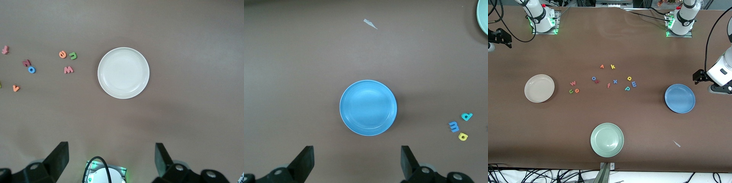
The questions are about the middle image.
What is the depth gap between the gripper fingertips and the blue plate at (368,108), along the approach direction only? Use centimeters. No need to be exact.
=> 36 centimeters ahead.
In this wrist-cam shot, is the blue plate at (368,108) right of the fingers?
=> yes
